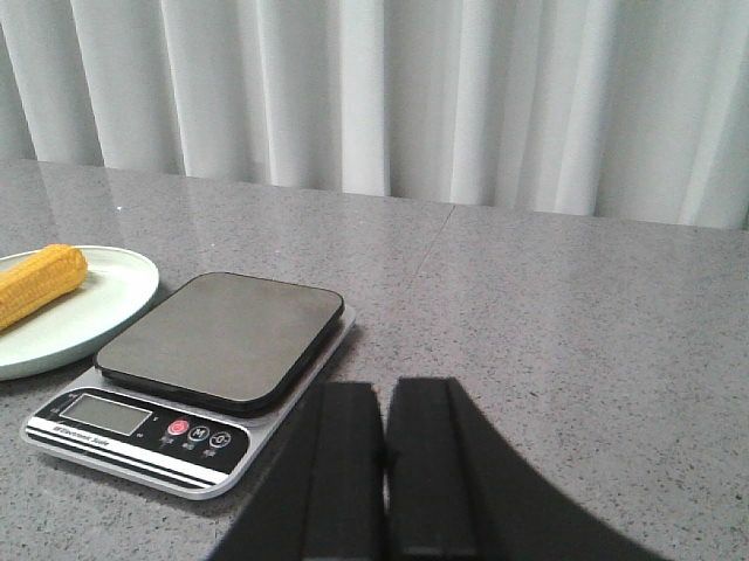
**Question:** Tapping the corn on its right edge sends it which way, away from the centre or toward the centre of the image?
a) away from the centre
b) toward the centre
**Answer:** a) away from the centre

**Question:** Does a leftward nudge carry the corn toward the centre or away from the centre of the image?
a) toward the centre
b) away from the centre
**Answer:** b) away from the centre

